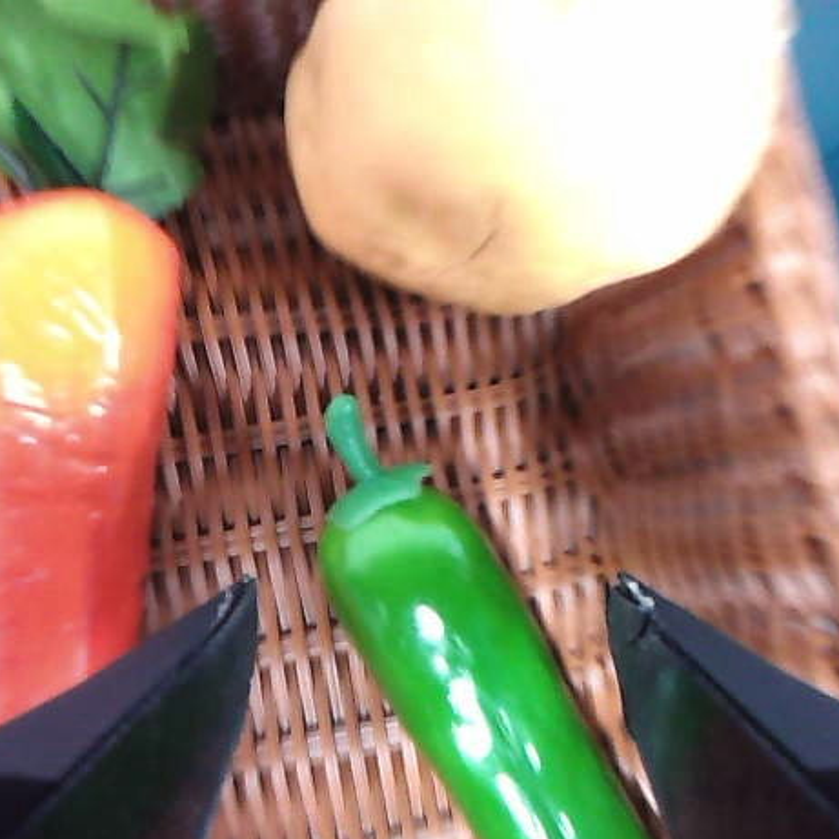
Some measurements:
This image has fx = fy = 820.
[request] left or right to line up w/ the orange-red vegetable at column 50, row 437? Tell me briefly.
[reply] My answer: left.
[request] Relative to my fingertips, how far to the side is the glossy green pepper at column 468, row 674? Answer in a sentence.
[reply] It comes to 5 millimetres right.
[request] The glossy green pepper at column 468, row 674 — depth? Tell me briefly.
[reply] About 149 millimetres.
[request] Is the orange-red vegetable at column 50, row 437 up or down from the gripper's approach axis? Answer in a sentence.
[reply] To aim directly at the orange-red vegetable at column 50, row 437, the end effector must shift, in its own frame, up.
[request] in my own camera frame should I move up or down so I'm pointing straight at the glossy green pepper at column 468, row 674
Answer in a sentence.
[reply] Go down to aim at the glossy green pepper at column 468, row 674.
